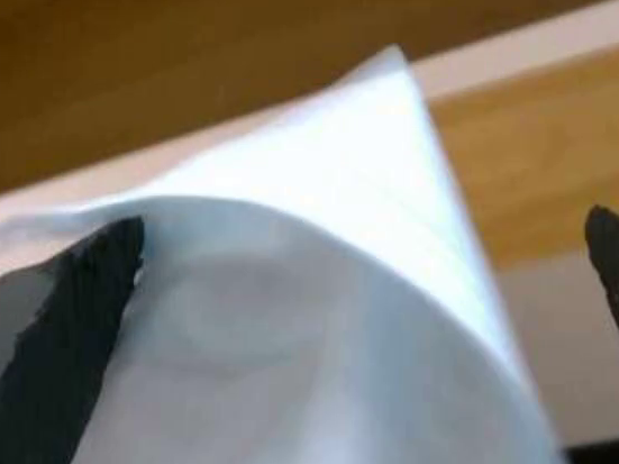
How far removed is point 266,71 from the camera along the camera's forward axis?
75.0 cm

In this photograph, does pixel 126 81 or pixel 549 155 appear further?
pixel 126 81

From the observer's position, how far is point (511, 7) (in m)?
0.68

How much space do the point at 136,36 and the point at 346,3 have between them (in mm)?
301

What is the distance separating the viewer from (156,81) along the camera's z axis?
0.78 metres

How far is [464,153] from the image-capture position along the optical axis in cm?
36.3

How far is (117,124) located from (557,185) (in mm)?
640

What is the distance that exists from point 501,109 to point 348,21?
1.318 feet

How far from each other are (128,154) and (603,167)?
0.65 meters

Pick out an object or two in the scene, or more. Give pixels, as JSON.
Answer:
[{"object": "scrap", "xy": [322, 389]}]

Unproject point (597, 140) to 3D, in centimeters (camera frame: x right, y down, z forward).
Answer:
(18.4, -4.4, 34.3)

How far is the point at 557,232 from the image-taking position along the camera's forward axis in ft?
1.15

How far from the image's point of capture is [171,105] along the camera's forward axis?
0.78m

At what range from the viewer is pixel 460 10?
2.275 feet

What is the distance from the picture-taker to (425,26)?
2.311 ft

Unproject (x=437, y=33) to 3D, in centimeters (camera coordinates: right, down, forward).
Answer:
(16.7, -19.4, 70.4)
